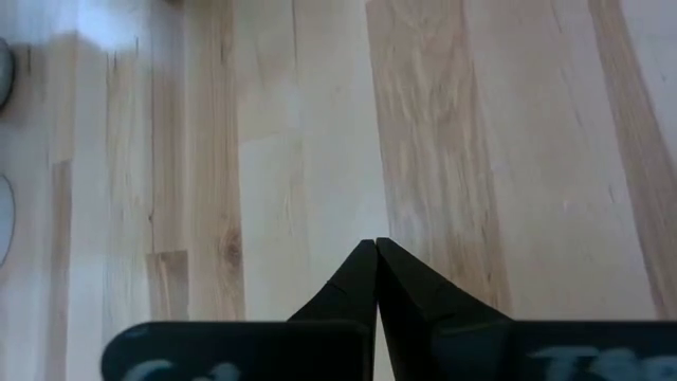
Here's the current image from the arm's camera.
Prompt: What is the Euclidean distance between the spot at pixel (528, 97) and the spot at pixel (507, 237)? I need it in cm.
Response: Around 5.7 cm.

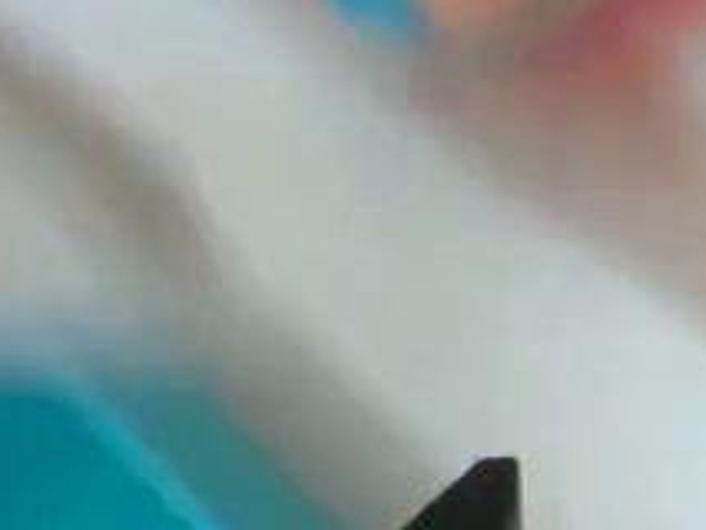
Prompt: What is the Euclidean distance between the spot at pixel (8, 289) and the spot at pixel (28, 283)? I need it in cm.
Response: Around 0.9 cm.

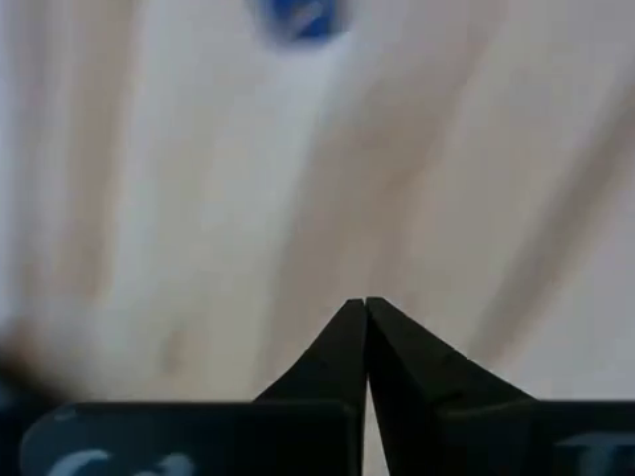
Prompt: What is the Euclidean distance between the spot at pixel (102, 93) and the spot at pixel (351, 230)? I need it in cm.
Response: Around 13.0 cm.

